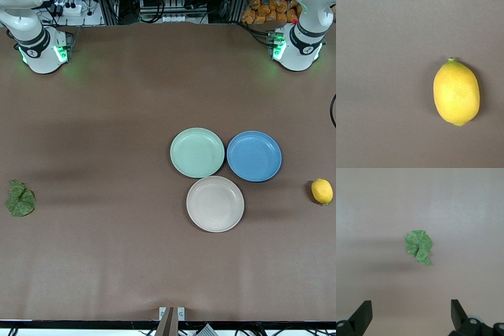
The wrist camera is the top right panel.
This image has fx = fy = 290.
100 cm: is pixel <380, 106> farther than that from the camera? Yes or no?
No.

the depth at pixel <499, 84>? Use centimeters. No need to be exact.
42 cm.

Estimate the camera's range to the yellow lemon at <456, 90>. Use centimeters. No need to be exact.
37 cm.

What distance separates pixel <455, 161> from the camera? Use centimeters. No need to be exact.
46 cm.

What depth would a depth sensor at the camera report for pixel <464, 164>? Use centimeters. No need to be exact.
46 cm.

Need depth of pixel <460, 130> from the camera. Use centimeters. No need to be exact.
45 cm.

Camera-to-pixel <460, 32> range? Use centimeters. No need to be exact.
41 cm.

